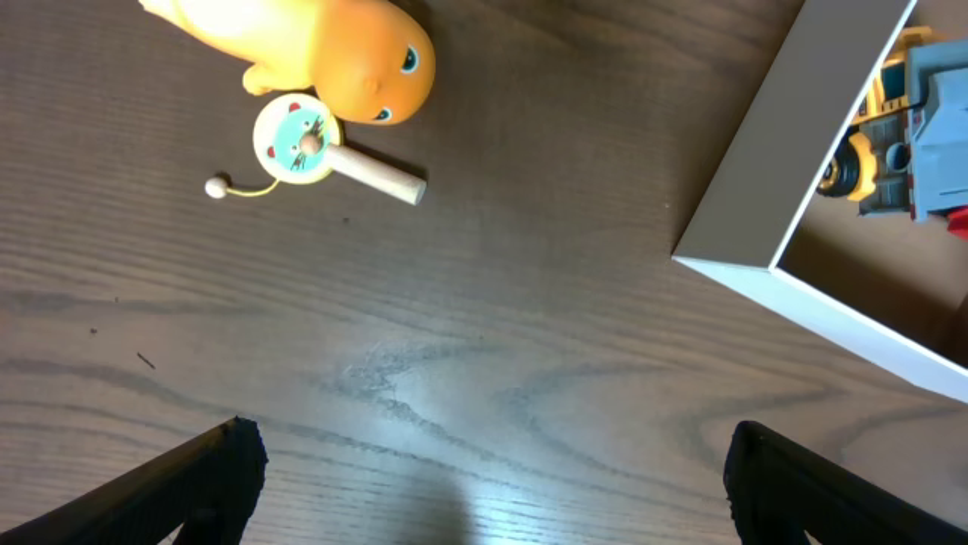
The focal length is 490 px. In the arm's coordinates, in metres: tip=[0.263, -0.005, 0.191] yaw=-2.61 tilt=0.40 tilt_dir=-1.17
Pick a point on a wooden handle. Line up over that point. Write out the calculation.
Wooden handle: at (351, 164)
Where the gripper would land: (467, 308)
Error right in the picture: about -0.066 m
Error up in the picture: about 0.083 m
Picture right, in the arm's axes = (cos(yaw), sin(yaw)) = (cos(-2.61), sin(-2.61)) = (-0.862, -0.507)
Picture up, in the arm's axes = (-sin(yaw), cos(yaw)) = (0.507, -0.862)
Move = error right * picture right + error up * picture up = -0.066 * (-0.862, -0.507) + 0.083 * (0.507, -0.862) = (0.099, -0.038) m
Target = tip + move = (0.263, -0.005) + (0.099, -0.038) = (0.362, -0.043) m
Distance to move = sqrt(0.099^2 + (-0.038)^2) = 0.106 m
Lined up to begin with (within 0.02 m)? 0.106 >= 0.02, so no
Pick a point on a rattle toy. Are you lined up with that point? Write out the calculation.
Rattle toy: at (297, 137)
Where the gripper would land: (467, 308)
Error right in the picture: about -0.097 m
Error up in the picture: about 0.099 m
Picture right, in the arm's axes = (cos(yaw), sin(yaw)) = (cos(-2.61), sin(-2.61)) = (-0.862, -0.507)
Picture up, in the arm's axes = (-sin(yaw), cos(yaw)) = (0.507, -0.862)
Move = error right * picture right + error up * picture up = -0.097 * (-0.862, -0.507) + 0.099 * (0.507, -0.862) = (0.134, -0.036) m
Target = tip + move = (0.263, -0.005) + (0.134, -0.036) = (0.397, -0.041) m
Distance to move = sqrt(0.134^2 + (-0.036)^2) = 0.139 m
Lined up (within 0.02 m)? 0.139 >= 0.02, so no
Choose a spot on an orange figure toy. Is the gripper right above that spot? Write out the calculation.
Orange figure toy: at (348, 46)
Where the gripper would land: (467, 308)
Error right in the picture: about -0.056 m
Error up in the picture: about 0.128 m
Picture right, in the arm's axes = (cos(yaw), sin(yaw)) = (cos(-2.61), sin(-2.61)) = (-0.862, -0.507)
Picture up, in the arm's axes = (-sin(yaw), cos(yaw)) = (0.507, -0.862)
Move = error right * picture right + error up * picture up = -0.056 * (-0.862, -0.507) + 0.128 * (0.507, -0.862) = (0.113, -0.082) m
Target = tip + move = (0.263, -0.005) + (0.113, -0.082) = (0.376, -0.087) m
Distance to move = sqrt(0.113^2 + (-0.082)^2) = 0.140 m
Lined up (within 0.02 m)? 0.140 >= 0.02, so no
